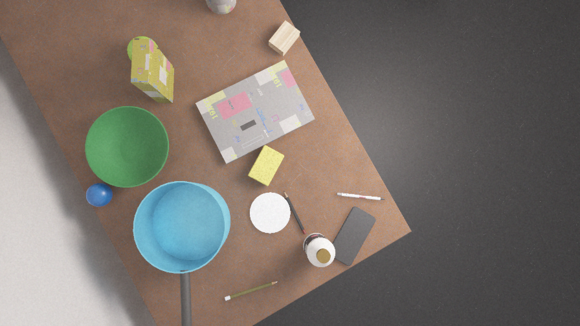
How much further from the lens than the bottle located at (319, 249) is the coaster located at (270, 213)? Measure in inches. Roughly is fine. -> 5
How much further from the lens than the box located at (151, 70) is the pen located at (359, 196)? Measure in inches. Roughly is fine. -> 7
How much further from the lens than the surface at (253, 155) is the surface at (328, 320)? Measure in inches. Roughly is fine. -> 30
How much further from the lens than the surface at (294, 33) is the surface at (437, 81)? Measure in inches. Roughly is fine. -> 34
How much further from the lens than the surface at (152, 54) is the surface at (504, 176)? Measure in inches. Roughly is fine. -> 39
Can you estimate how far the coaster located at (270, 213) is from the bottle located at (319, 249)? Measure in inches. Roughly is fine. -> 7
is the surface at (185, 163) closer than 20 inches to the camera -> No
